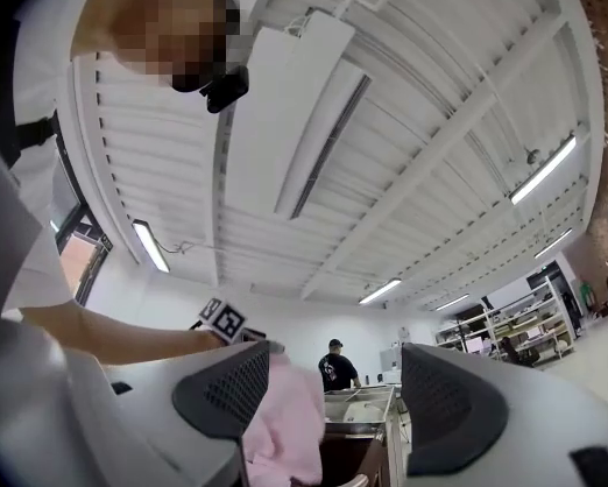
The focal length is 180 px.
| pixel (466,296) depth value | 3.69 meters. |
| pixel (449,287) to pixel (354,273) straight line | 3.05 meters. |
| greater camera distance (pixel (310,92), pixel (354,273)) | Pixel (354,273). |
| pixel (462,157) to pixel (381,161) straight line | 0.97 meters. |
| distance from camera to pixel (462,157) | 1.36 meters. |
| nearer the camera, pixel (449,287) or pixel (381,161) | Pixel (381,161). |
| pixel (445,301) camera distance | 4.12 meters. |
